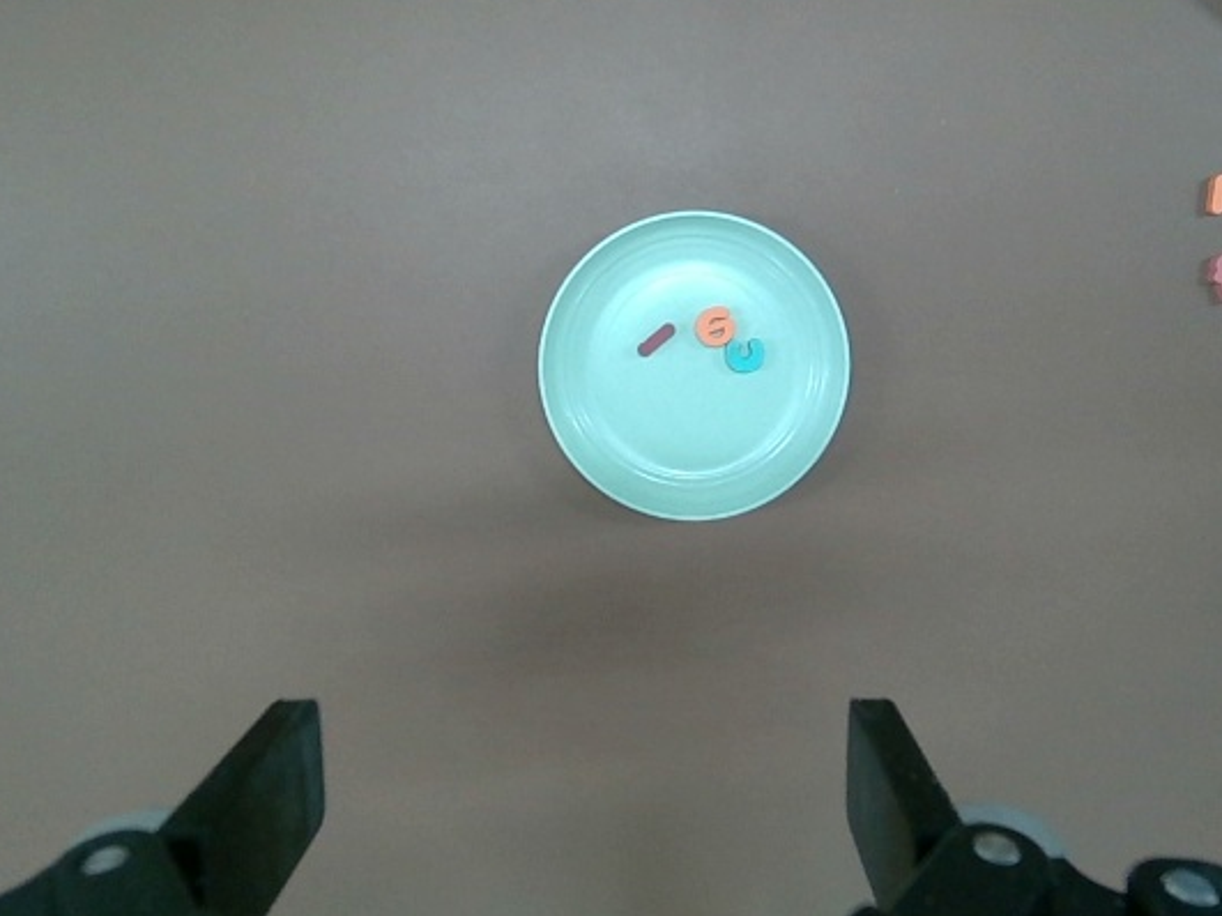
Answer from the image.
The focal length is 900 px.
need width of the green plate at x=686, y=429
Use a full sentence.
From the image, the width of the green plate at x=686, y=429 is estimated at 196 mm.
